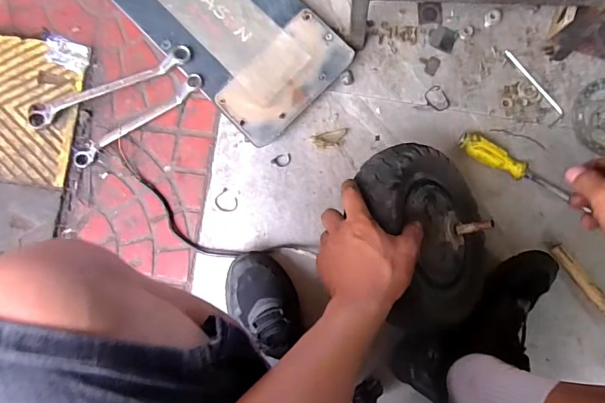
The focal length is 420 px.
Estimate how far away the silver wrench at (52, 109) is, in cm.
70.6
